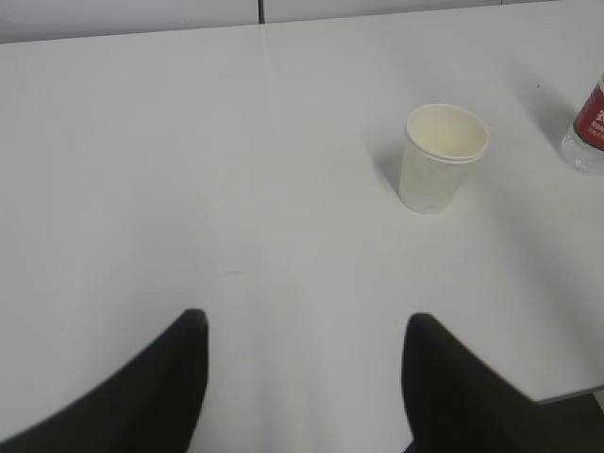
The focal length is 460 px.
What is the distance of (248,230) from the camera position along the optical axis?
1.345ft

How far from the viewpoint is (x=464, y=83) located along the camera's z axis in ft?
1.938

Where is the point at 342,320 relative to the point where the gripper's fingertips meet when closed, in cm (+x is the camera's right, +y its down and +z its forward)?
(2.8, 4.8, 23.6)

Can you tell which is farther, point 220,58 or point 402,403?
point 220,58

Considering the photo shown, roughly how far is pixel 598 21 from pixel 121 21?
2.391ft

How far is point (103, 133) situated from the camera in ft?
1.597

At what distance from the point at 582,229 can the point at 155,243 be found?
38.6cm

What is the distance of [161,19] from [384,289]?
0.526 metres

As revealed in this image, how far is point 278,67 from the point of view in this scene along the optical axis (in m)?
0.593

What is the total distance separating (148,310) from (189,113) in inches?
9.72

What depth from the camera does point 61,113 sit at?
0.504 metres

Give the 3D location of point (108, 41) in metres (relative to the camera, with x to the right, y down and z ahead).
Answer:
(-0.253, -0.222, 0.611)

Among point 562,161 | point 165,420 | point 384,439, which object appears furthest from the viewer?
point 562,161

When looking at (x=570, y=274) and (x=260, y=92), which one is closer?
(x=570, y=274)

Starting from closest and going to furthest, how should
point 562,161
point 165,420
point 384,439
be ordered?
point 165,420 → point 384,439 → point 562,161

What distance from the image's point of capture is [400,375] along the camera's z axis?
0.330 meters

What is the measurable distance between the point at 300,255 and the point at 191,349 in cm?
29.5

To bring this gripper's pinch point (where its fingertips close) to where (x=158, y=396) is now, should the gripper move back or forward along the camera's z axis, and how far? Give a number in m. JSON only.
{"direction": "back", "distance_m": 0.037}

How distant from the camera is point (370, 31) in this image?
670 mm

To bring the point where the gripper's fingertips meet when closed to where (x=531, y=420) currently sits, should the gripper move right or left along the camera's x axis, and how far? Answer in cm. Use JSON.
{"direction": "right", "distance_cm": 3.4}

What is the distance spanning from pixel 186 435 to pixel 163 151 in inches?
15.89

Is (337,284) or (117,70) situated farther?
(117,70)

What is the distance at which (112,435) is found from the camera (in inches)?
2.66

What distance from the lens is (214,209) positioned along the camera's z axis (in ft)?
1.396

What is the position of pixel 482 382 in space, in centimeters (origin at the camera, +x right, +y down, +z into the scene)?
(3.3, 3.1, 8.6)

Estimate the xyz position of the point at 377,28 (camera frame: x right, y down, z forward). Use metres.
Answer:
(0.109, -0.265, 0.677)

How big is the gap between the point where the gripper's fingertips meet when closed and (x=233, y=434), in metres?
0.213
